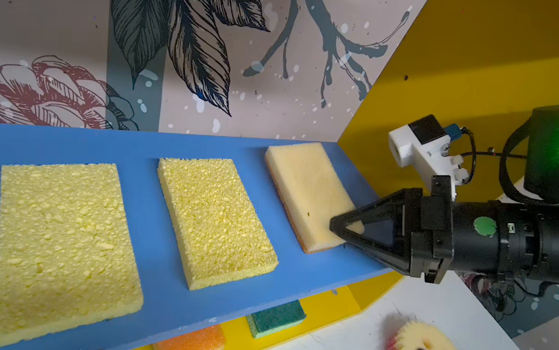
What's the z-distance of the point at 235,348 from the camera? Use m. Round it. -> Roughly 0.33 m from the viewpoint.
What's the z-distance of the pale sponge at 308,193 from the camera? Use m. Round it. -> Roughly 0.32 m from the viewpoint.
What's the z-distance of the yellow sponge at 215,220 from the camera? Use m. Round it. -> Roughly 0.25 m from the viewpoint.
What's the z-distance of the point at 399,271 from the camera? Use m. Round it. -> Roughly 0.28 m from the viewpoint.
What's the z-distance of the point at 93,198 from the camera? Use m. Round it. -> Roughly 0.22 m from the viewpoint.
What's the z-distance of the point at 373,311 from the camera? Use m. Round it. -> Roughly 0.47 m from the viewpoint.
